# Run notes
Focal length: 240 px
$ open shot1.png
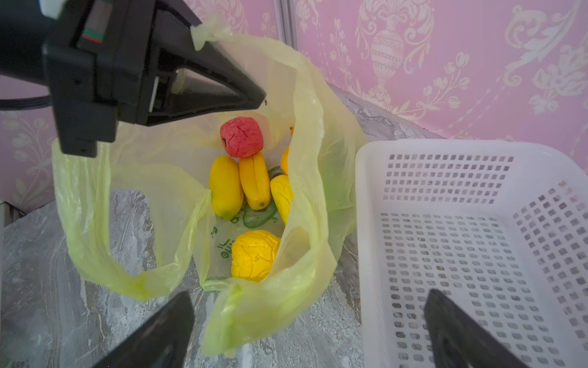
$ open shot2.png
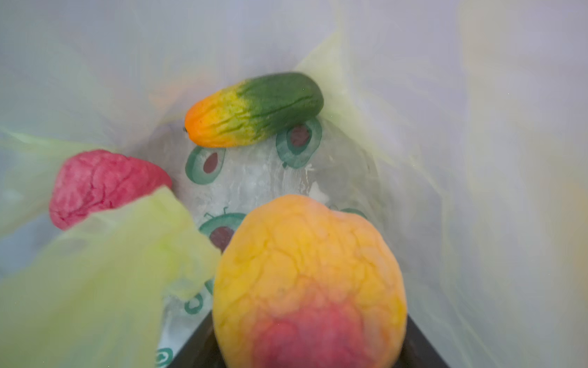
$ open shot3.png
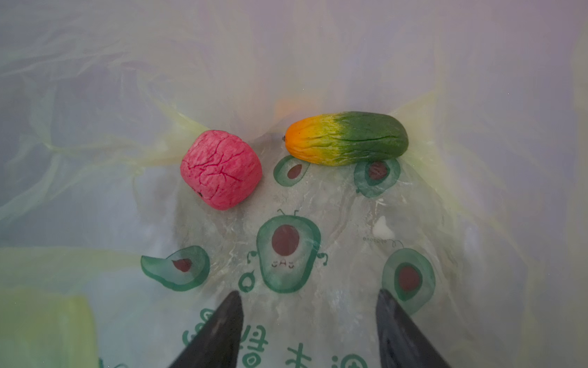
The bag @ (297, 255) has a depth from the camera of 22 cm.
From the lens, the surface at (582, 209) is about 20 cm away.
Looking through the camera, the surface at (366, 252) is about 21 cm away.
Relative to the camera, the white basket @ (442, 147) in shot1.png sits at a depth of 31 cm.
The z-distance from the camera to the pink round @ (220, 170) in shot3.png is 21 cm.
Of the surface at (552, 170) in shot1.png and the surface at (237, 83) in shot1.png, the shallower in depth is the surface at (237, 83) in shot1.png.
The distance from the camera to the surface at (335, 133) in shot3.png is 23 cm.
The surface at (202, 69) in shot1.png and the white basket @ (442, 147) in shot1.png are 31 cm apart.
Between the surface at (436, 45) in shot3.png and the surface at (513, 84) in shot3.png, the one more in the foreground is the surface at (513, 84) in shot3.png.
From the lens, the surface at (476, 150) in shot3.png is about 24 cm away.
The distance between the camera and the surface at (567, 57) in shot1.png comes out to 29 cm.
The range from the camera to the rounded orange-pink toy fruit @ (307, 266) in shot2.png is 7 cm.
